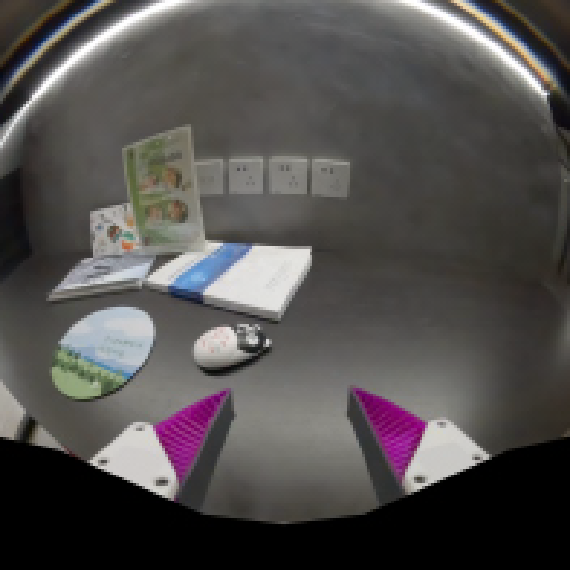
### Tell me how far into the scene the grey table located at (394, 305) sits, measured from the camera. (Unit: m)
0.45 m.

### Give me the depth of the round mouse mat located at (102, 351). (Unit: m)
0.31 m.

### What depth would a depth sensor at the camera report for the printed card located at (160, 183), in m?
0.53 m.

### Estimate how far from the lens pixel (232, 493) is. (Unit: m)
0.17 m.

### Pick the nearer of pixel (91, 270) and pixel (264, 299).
Pixel (264, 299).

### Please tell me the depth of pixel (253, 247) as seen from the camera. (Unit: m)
0.59 m.

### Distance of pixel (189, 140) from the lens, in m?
0.47 m.

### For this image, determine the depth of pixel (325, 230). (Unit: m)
0.63 m.

